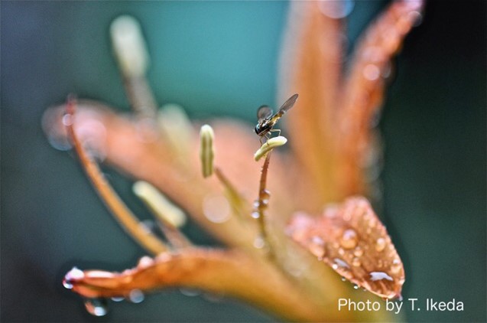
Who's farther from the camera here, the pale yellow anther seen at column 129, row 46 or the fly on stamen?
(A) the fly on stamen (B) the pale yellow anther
(B)
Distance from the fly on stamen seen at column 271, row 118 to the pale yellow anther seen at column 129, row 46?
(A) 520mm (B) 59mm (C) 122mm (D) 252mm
(B)
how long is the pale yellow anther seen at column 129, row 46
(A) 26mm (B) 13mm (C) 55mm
(B)
